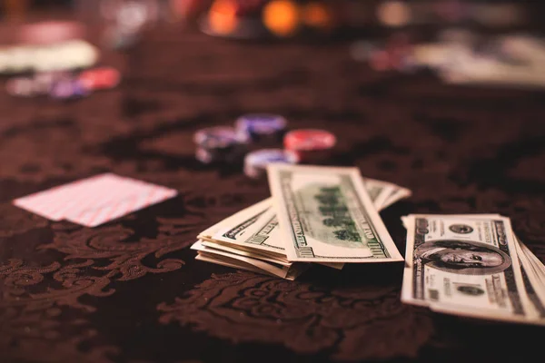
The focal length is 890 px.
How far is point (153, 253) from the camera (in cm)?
53.2
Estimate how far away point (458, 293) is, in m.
0.477
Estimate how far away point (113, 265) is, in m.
0.519
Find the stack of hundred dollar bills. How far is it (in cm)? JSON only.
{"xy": [306, 223], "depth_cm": 54.7}
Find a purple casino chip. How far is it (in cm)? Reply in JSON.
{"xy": [266, 159], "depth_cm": 66.9}
